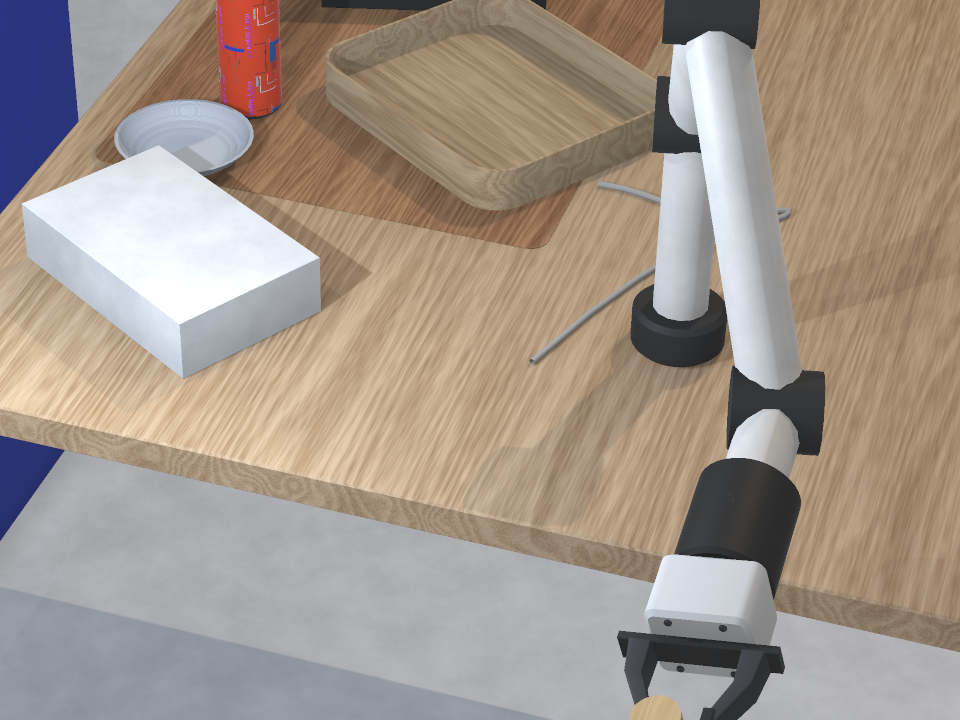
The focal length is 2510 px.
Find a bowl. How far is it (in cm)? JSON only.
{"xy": [188, 133], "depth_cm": 211.3}
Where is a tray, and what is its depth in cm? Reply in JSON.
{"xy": [494, 99], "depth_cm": 216.9}
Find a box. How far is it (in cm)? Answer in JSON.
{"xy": [172, 259], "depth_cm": 188.6}
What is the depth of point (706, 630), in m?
1.489
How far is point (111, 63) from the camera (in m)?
3.694
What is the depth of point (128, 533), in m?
2.870
